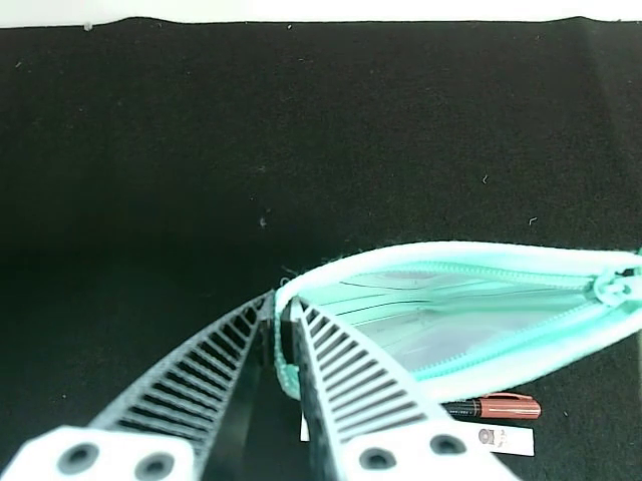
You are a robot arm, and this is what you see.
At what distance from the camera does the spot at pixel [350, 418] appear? About 8.6 cm from the camera.
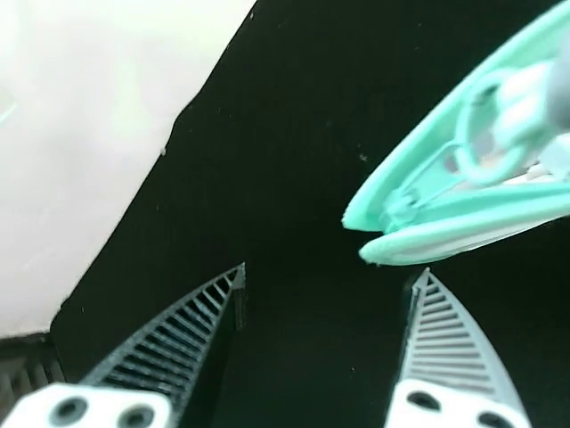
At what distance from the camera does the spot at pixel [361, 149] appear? About 32.2 cm from the camera.
